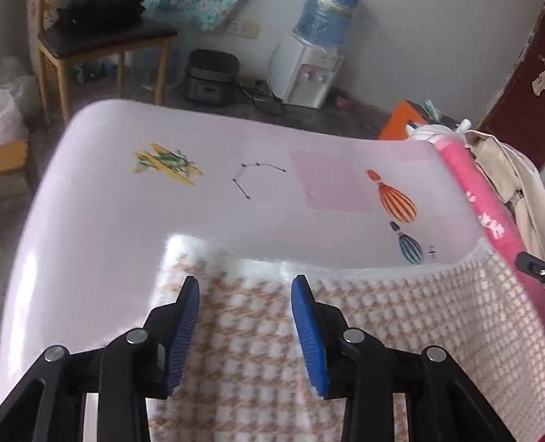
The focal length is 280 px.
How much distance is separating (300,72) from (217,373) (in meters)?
1.414

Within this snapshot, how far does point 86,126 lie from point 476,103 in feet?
9.267

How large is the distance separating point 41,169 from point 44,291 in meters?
0.826

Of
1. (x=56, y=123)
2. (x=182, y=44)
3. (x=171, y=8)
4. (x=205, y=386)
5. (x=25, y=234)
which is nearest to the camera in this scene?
(x=205, y=386)

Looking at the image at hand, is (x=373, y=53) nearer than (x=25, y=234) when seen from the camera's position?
No

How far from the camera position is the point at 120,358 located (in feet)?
0.203

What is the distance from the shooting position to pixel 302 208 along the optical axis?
0.288 m

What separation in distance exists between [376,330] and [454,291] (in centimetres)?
12.0

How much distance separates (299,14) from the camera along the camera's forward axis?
118.6cm

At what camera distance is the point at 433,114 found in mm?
899

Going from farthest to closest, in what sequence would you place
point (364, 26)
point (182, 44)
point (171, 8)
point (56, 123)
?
point (364, 26)
point (182, 44)
point (171, 8)
point (56, 123)

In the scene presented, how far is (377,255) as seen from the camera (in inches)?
11.18

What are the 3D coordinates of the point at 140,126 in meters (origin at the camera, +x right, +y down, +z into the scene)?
(-0.143, -0.105, 0.275)

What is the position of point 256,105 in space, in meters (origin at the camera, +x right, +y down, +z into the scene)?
(-0.068, -0.556, 1.290)

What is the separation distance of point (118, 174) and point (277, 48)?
1.413m

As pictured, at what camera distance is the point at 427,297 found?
0.714 feet

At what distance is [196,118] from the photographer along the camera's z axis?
0.318 metres

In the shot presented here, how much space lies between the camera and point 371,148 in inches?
16.36

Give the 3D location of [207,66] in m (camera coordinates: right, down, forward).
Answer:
(-0.262, -0.652, 1.043)

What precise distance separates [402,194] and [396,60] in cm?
163.8

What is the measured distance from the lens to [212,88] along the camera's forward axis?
1084 millimetres

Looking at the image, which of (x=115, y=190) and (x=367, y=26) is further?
(x=367, y=26)

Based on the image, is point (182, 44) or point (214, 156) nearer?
point (214, 156)
